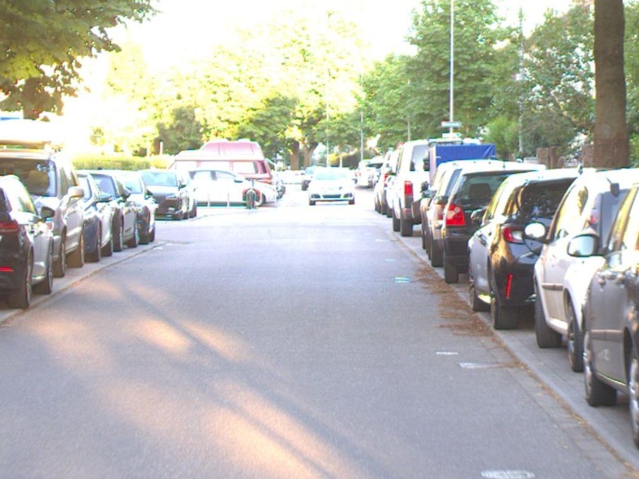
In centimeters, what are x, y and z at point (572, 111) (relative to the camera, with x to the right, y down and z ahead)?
(566, -283, 5425)

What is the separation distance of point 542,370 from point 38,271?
324 inches

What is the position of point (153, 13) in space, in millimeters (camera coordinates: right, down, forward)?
(-3181, -4304, 46669)

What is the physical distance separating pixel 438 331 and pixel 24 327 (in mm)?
4268

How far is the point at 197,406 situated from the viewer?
1579cm

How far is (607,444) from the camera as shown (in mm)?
13744

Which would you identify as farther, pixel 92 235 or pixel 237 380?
pixel 92 235

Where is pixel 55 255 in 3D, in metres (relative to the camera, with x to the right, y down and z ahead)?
(-2.91, 0.18, 26.85)

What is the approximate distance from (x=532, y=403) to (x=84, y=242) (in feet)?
56.6

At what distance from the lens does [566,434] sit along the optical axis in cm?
1421

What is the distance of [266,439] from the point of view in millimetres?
13806

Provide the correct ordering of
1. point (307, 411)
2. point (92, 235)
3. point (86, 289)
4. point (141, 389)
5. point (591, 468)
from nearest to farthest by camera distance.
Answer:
1. point (591, 468)
2. point (307, 411)
3. point (141, 389)
4. point (86, 289)
5. point (92, 235)

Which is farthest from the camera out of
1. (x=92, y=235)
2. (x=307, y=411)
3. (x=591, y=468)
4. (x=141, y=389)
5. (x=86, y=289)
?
(x=92, y=235)

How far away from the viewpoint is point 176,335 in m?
22.5

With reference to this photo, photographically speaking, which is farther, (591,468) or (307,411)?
(307,411)

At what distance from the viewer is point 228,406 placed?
1576 centimetres

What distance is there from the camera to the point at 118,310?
86.3 feet

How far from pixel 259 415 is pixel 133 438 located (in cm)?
150

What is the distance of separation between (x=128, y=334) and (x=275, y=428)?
8365mm

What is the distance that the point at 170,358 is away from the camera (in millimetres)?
19911

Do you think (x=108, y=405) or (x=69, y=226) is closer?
(x=108, y=405)

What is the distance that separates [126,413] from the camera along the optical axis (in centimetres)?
1540

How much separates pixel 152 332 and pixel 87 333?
2.31 feet
